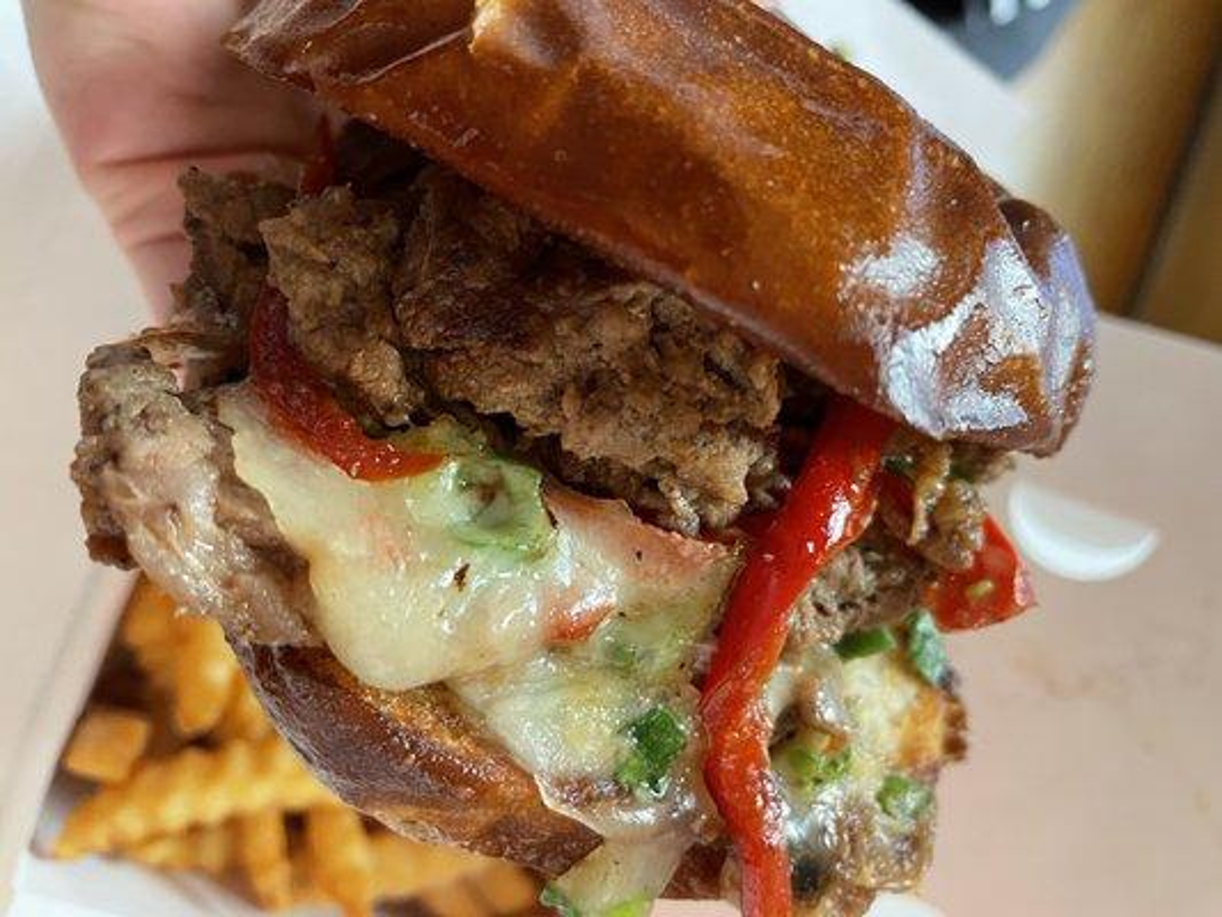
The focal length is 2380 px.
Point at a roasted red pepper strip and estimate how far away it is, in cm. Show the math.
Location: (317, 402)
Opposite edges: (251, 317), (386, 480)
Size in the image = √((386 - 251)² + (480 - 317)²) = 212 px
True size ≈ 2.4 cm
Depth = focal length × true size / size in the image = 2380 × 2.4 / 212 = 26.9 cm
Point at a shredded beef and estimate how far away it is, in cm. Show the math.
Location: (535, 347)
Opposite edges: (184, 189), (975, 539)
Size in the image = √((975 - 184)² + (539 - 189)²) = 865 px
True size ≈ 9.9 cm
Depth = focal length × true size / size in the image = 2380 × 9.9 / 865 = 27.2 cm
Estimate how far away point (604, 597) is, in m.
0.281
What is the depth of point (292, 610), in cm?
27.2
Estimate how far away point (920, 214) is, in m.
0.255
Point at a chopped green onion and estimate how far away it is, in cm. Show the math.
Location: (652, 750)
Opposite edges: (638, 792), (666, 709)
Size in the image = √((666 - 638)² + (792 - 709)²) = 88 px
True size ≈ 1.0 cm
Depth = focal length × true size / size in the image = 2380 × 1.0 / 88 = 27.0 cm
